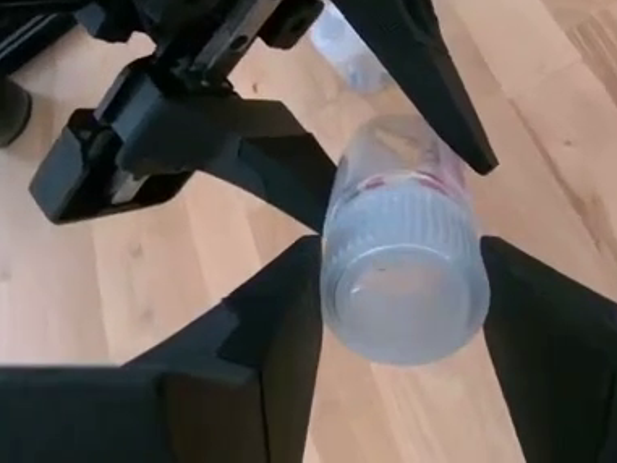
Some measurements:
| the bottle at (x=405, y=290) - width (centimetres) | 2.9 |
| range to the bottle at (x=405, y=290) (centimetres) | 9.3 |
